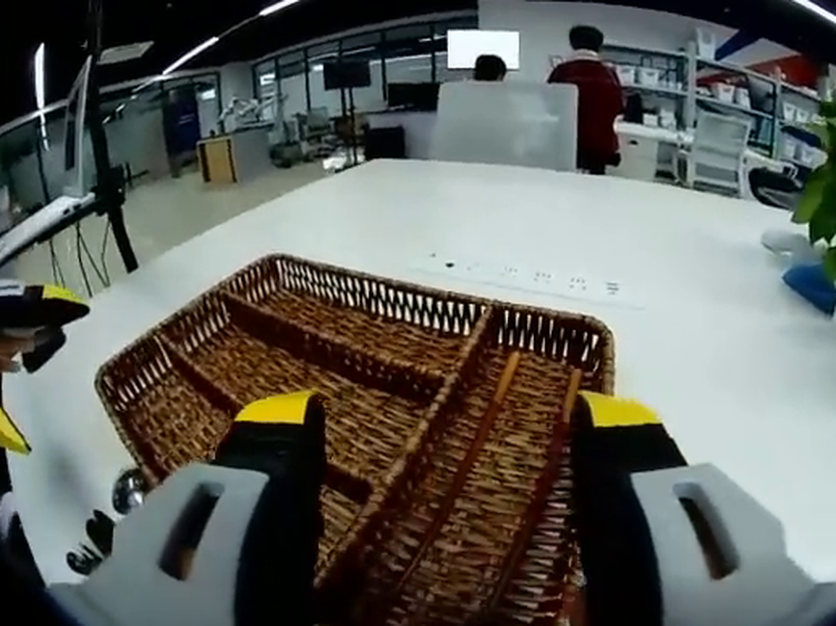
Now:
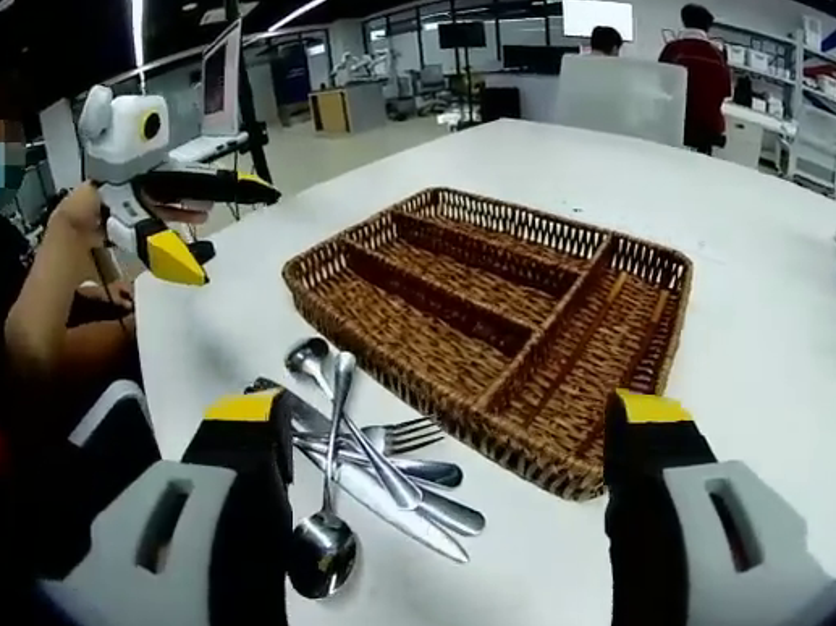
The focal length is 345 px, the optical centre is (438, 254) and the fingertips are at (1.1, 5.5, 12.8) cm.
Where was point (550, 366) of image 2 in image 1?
[415, 514]
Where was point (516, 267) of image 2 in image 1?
[362, 368]
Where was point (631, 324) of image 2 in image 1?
[532, 429]
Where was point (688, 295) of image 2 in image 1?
[610, 366]
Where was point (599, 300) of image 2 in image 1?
[482, 399]
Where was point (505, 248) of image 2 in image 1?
[349, 339]
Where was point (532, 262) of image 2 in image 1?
[380, 364]
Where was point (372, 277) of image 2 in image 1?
[196, 383]
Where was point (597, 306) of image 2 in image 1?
[480, 410]
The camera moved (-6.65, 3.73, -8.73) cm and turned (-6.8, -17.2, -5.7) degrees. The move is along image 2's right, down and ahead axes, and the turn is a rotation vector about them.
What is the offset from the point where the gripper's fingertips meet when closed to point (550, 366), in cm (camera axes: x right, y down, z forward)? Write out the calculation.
In image 1: (415, 514)
Lens distortion: too large to triangulate
Depth by eye ≈ 25.2 cm
Right of the camera ≈ 8.8 cm
Down from the camera ≈ 8.8 cm
Offset = (right, down, depth) - fingertips = (8.8, 8.8, 25.2) - (1.1, 5.5, 12.8) = (7.7, 3.3, 12.4) cm
Between the fingers? no
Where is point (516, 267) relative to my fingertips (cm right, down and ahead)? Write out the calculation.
In image 1: (362, 368)
Lens distortion: too large to triangulate
Depth by eye ≈ 34.0 cm
Right of the camera = (x - centre x) × depth / focal length = (516 - 438) × 34.0 / 345 = 7.7 cm
Down from the camera = (y - centre y) × depth / focal length = (267 - 254) × 34.0 / 345 = 1.3 cm
Offset = (right, down, depth) - fingertips = (7.7, 1.3, 34.0) - (1.1, 5.5, 12.8) = (6.6, -4.2, 21.2) cm
Between the fingers? no
